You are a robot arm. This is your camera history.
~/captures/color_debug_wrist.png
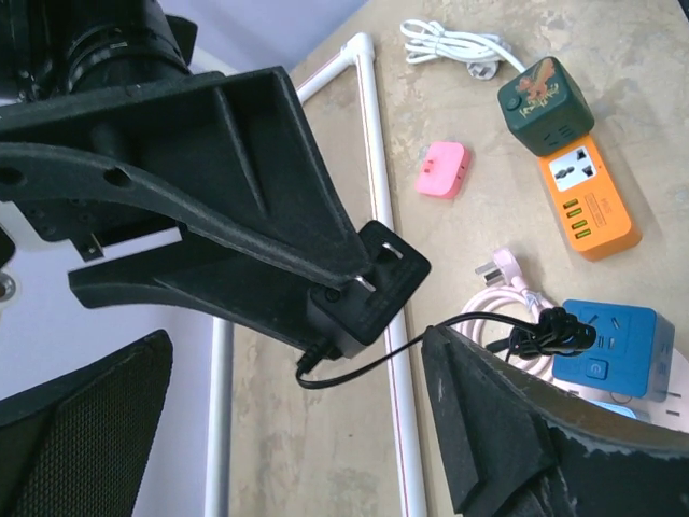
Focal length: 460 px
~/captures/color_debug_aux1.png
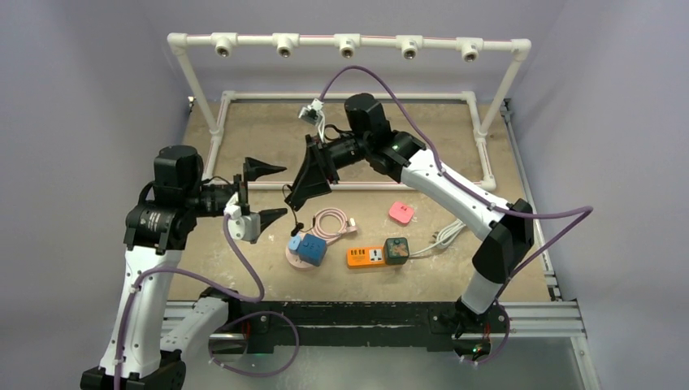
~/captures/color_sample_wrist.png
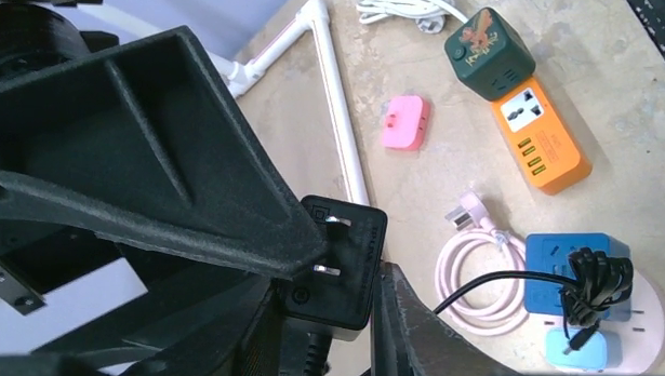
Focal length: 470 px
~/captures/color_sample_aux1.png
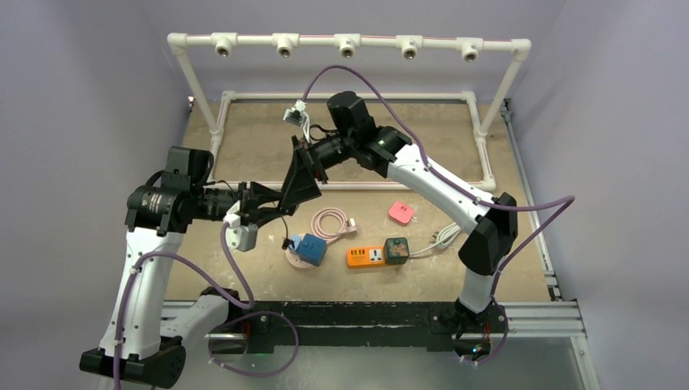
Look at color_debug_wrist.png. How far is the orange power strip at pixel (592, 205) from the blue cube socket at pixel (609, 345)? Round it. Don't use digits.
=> fourteen centimetres
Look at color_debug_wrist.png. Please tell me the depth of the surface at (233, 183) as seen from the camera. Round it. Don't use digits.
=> fourteen centimetres
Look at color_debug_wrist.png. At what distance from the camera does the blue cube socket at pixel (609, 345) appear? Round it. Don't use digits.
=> thirty-two centimetres
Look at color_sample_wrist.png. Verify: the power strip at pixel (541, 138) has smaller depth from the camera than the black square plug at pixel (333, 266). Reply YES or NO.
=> NO
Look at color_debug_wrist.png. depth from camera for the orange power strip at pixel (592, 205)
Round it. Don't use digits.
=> forty-one centimetres
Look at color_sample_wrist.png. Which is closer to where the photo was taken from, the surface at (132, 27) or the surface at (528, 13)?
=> the surface at (528, 13)
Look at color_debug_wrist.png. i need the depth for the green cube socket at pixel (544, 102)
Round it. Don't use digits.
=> forty centimetres
